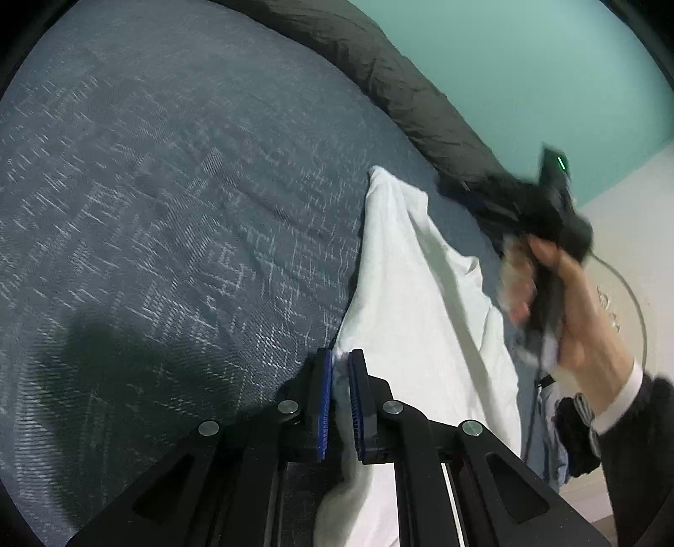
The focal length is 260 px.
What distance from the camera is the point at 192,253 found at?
97 millimetres

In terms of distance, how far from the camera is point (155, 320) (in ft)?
0.244

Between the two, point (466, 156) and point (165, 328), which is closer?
point (165, 328)

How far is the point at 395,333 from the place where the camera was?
0.545ft

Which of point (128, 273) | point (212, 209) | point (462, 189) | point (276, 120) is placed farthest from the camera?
point (462, 189)

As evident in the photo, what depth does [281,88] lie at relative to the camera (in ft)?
0.771

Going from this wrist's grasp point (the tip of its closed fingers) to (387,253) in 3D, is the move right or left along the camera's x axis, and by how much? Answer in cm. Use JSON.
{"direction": "right", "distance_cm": 4.0}

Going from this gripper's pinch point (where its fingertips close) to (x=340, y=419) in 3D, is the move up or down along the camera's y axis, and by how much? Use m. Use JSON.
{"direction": "down", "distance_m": 0.025}

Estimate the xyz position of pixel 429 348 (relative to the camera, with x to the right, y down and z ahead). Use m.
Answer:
(0.071, 0.049, 0.190)

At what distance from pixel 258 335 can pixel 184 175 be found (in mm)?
90

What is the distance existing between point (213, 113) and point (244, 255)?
122mm

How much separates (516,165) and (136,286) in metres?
1.308

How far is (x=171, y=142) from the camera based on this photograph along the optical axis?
107 mm

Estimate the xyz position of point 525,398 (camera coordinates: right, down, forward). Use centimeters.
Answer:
(47.0, 28.2, 47.9)

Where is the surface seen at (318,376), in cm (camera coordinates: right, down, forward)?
(-0.8, 3.4, 9.4)

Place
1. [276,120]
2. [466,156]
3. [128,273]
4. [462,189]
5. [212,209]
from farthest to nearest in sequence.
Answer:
[466,156] > [462,189] > [276,120] > [212,209] > [128,273]

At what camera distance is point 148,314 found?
73 mm

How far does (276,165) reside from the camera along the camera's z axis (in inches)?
6.59

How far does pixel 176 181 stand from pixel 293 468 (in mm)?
141

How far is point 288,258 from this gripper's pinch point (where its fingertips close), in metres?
0.057

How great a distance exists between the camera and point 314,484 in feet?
0.287

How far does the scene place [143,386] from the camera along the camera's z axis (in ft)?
0.203

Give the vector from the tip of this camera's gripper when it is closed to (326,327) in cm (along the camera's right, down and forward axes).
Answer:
(-0.6, -1.3, 0.4)

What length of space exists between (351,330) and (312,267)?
42 millimetres

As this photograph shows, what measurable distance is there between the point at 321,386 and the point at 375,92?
0.674 meters

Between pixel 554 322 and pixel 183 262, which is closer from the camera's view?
pixel 183 262
